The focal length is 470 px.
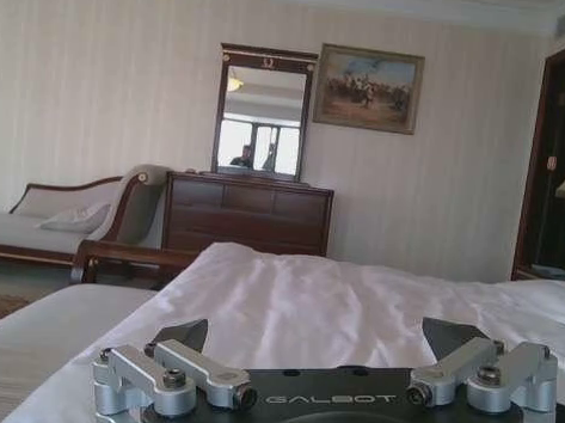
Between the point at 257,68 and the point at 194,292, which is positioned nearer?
the point at 194,292

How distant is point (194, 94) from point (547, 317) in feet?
9.864

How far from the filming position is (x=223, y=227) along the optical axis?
10.690 feet

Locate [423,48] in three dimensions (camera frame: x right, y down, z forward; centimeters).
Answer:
(109.5, -126.4, 364.7)

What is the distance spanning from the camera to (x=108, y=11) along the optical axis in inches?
143.27

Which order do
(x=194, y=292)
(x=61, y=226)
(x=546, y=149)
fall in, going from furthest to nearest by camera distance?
1. (x=546, y=149)
2. (x=61, y=226)
3. (x=194, y=292)

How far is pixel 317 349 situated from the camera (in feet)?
2.670

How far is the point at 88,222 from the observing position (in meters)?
3.054

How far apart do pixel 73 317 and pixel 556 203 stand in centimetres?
348.4

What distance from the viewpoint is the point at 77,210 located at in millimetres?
3146

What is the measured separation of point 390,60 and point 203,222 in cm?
189.7

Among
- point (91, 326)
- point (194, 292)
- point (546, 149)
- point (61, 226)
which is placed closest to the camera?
point (194, 292)

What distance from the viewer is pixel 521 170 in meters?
3.697

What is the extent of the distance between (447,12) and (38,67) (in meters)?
3.182

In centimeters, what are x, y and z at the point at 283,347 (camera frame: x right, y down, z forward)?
(0.3, 23.3, 80.5)

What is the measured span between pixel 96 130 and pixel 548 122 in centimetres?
347.8

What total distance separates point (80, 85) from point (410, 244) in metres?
2.860

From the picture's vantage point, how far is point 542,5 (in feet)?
11.757

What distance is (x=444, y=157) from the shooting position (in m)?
3.696

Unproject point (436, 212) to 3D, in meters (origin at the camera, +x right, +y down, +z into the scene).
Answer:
(1.227, 0.006, 3.722)

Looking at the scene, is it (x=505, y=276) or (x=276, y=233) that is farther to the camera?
(x=505, y=276)

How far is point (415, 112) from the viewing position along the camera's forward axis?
367.5cm
